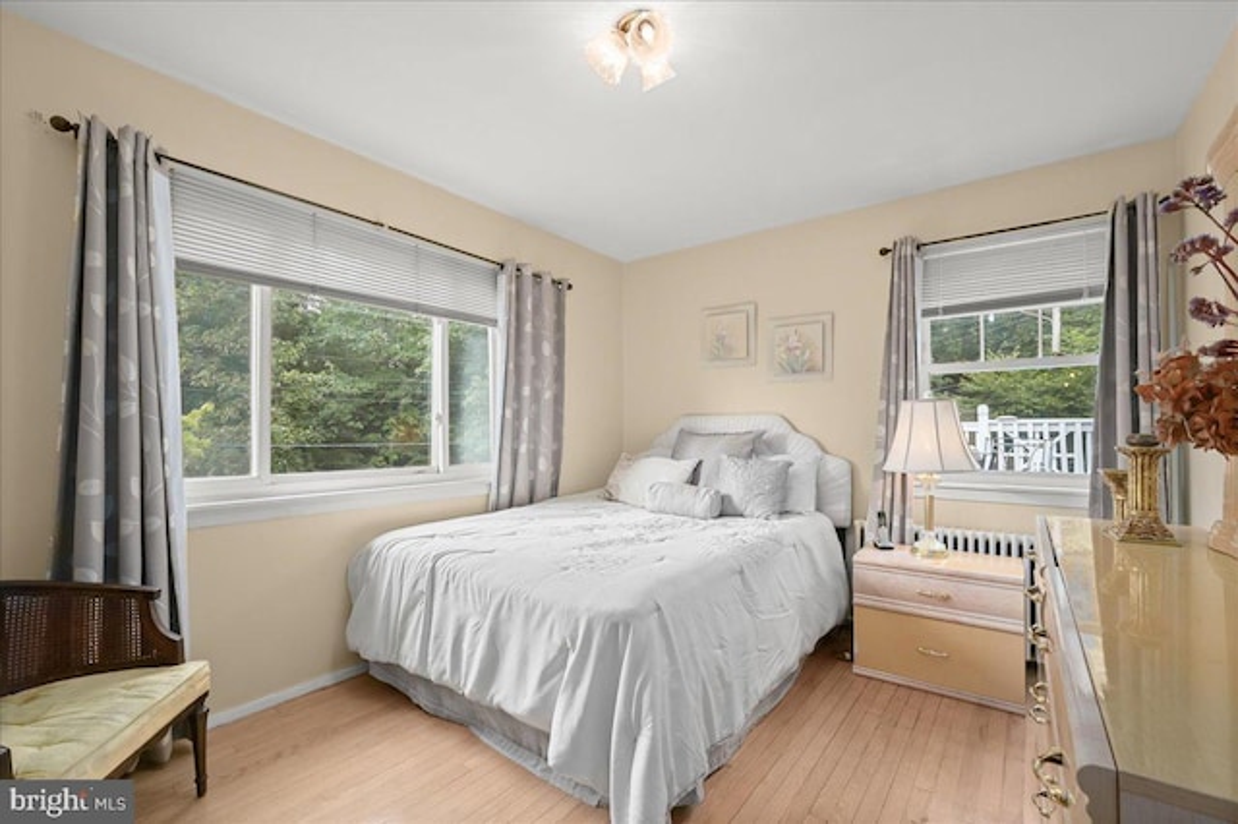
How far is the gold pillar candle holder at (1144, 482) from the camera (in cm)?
145.3
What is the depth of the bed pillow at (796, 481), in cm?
312.5
